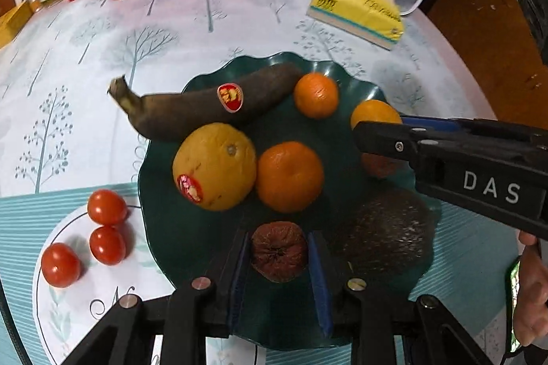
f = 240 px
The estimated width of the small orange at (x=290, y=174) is forty-two millimetres.
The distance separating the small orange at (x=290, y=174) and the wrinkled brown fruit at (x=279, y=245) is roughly forty-five millimetres.
